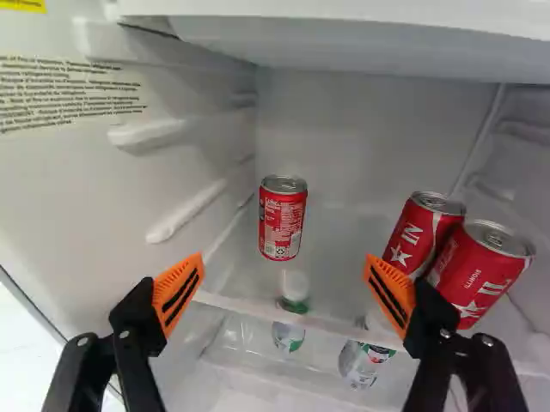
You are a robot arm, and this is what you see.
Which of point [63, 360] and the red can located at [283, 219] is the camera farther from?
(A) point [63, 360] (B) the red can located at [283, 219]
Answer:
B
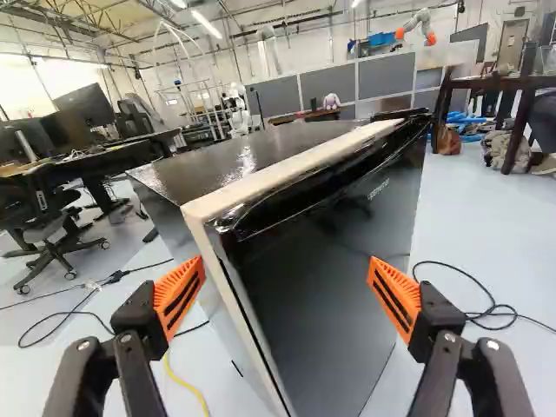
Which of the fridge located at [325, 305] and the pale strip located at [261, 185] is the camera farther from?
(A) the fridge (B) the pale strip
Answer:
A
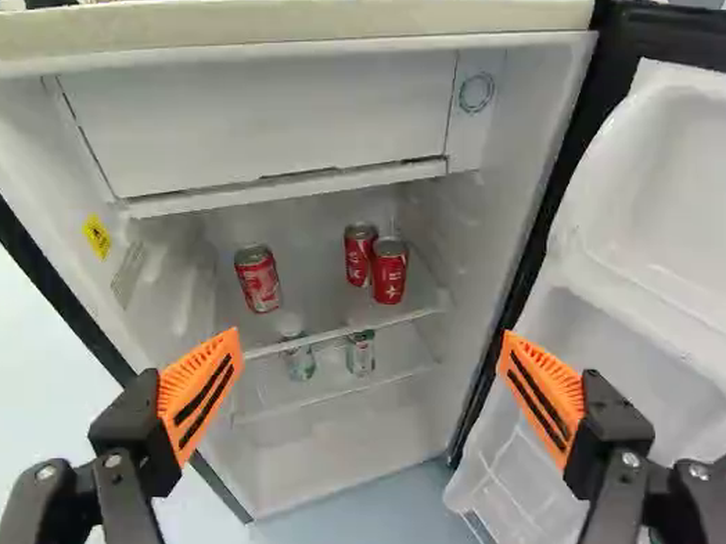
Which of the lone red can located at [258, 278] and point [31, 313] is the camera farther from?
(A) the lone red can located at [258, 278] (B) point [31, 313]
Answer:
B
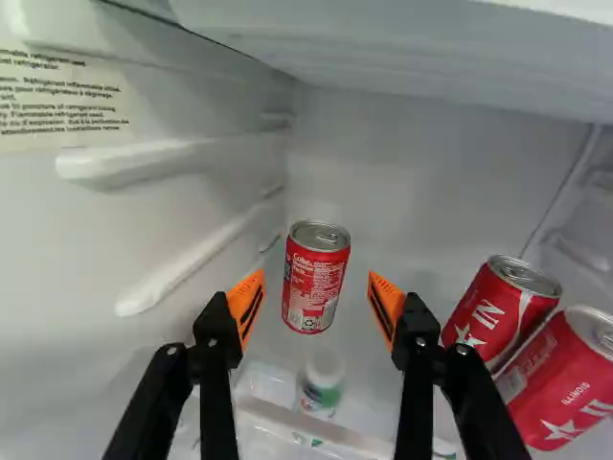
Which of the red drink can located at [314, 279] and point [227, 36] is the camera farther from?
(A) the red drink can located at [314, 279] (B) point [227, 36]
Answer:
A
